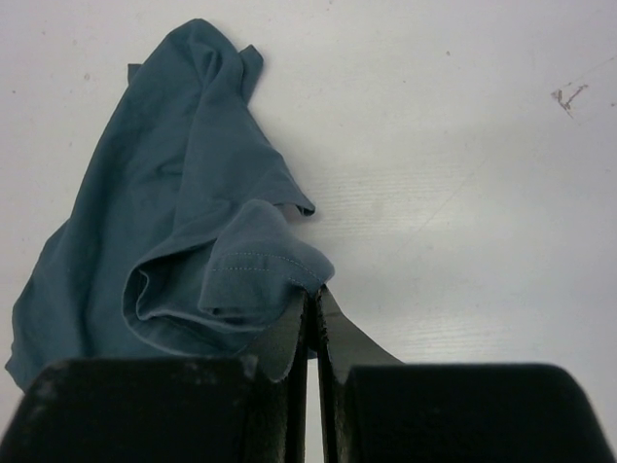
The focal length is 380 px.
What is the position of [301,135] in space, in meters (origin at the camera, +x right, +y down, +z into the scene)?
(-0.008, -0.106, 0.425)

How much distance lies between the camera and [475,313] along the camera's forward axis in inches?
15.51

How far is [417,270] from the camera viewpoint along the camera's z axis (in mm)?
404

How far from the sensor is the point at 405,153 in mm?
409

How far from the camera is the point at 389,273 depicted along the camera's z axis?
0.408 meters

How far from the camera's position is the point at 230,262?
0.160 m

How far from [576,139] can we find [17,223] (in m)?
0.644

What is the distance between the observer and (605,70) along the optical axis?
1.259 ft

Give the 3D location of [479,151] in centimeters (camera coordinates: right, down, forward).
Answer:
(18.0, -8.5, 39.9)

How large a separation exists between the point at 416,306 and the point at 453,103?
0.220 m

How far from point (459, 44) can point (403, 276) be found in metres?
0.256

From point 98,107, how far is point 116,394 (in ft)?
1.686

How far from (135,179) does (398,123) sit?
0.985 ft

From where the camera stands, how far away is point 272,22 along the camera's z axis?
43.4 cm

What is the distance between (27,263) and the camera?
1.533 feet

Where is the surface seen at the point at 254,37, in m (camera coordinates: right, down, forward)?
(-0.061, -0.220, 0.436)

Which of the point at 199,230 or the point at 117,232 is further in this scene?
the point at 117,232

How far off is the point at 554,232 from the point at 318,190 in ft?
0.817

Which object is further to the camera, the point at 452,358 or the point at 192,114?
the point at 192,114

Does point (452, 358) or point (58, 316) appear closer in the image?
point (452, 358)

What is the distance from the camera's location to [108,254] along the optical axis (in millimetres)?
442
